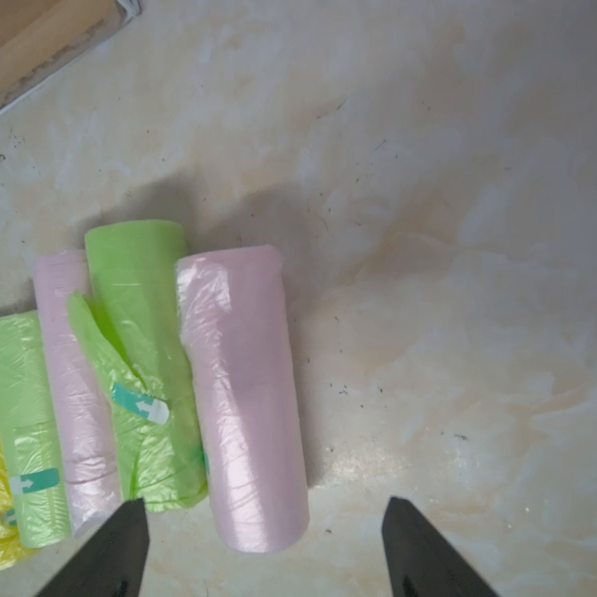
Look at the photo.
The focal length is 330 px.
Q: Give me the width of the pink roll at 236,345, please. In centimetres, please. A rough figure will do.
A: approx. 5 centimetres
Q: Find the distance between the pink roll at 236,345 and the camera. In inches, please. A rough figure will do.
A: approx. 6 inches
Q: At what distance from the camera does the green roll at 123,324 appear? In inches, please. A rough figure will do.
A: approx. 6 inches
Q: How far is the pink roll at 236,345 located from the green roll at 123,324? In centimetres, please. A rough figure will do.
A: approx. 6 centimetres
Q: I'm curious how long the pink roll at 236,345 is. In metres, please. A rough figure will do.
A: approx. 0.13 metres
